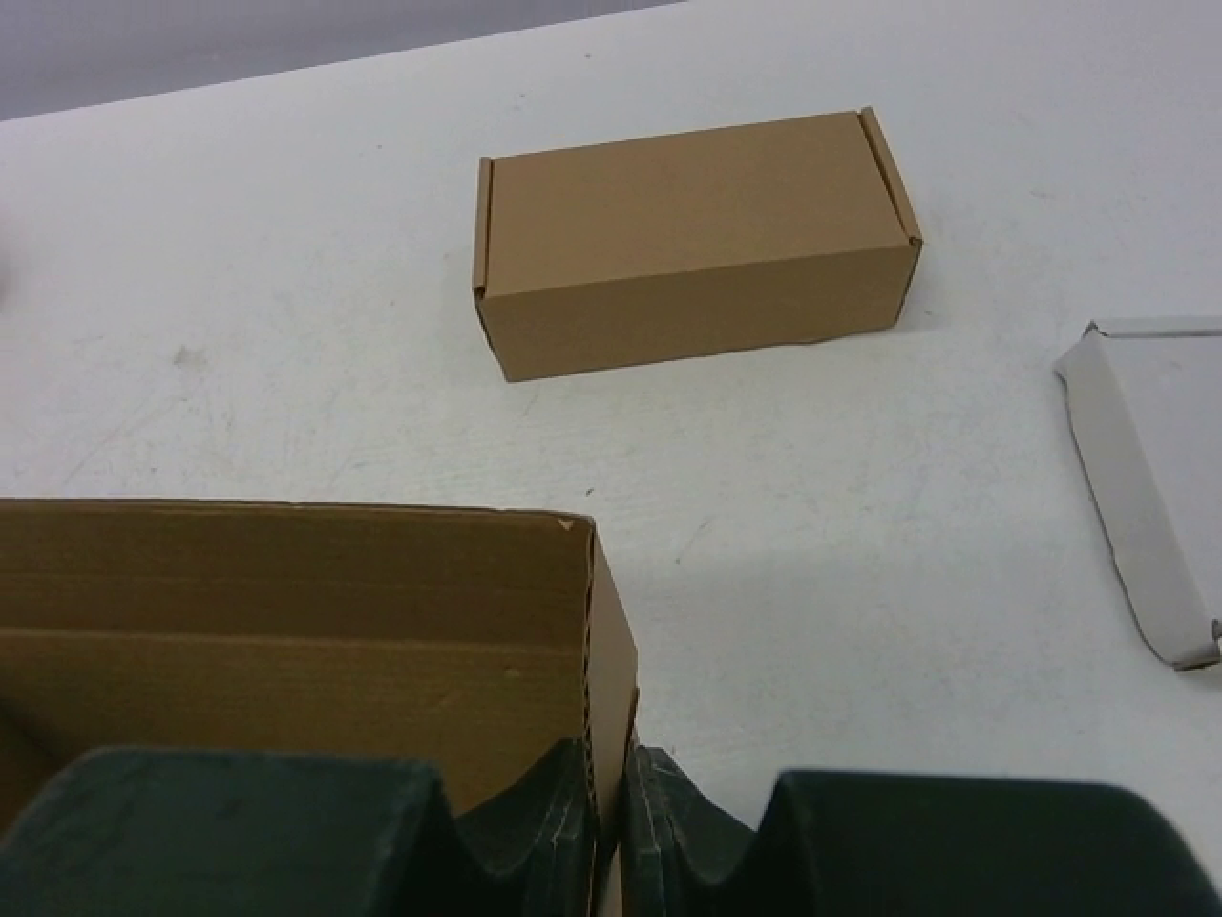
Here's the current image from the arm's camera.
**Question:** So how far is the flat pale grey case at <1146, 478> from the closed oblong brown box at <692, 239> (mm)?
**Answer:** Looks like 181mm.

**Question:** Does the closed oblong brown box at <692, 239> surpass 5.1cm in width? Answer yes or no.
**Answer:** Yes

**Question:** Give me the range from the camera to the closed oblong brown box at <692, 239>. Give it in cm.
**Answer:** Looks like 30.1cm.

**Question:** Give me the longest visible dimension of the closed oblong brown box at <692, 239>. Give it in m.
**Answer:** around 0.175m

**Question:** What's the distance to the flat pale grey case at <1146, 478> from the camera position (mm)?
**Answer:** 246mm or so.

